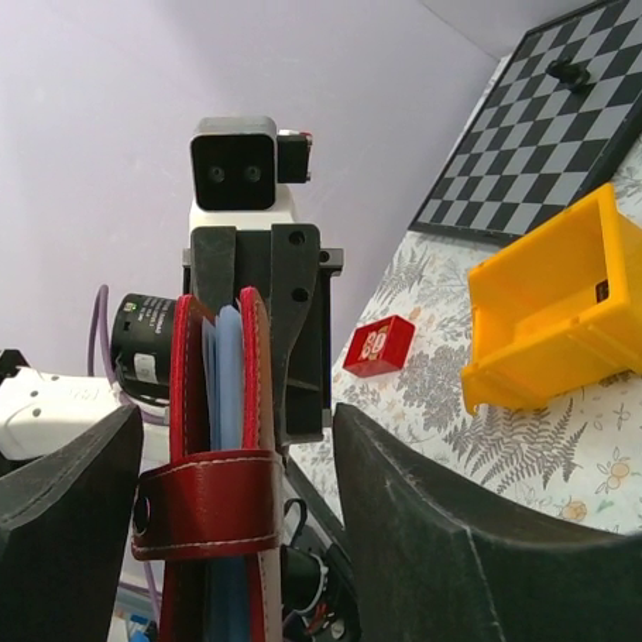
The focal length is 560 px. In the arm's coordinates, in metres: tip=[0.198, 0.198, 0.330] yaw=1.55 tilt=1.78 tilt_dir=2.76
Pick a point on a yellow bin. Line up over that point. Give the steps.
Yellow bin: pixel (587, 278)
Going straight down, the gripper lands: right of the picture
Offset right in the picture ~ 0.096 m (as if seen from straight overhead; perspective puts the point's pixel left of the landing spot)
Offset up in the picture ~ 0.324 m
Picture right, in the arm's axes = (cos(yaw), sin(yaw)) = (cos(1.55), sin(1.55)) = (0.021, 1.000)
Picture up, in the arm's axes = (-sin(yaw), cos(yaw)) = (-1.000, 0.021)
Move = offset right * picture right + offset up * picture up = 0.096 * (0.021, 1.000) + 0.324 * (-1.000, 0.021) = (-0.322, 0.103) m
New position = tip + move = (0.198, 0.198) + (-0.322, 0.103) = (-0.124, 0.301) m
Distance to move = sqrt((-0.322)**2 + 0.103**2) = 0.338 m
Lined up before moving (within 0.02 m)? 0.338 >= 0.02, so no
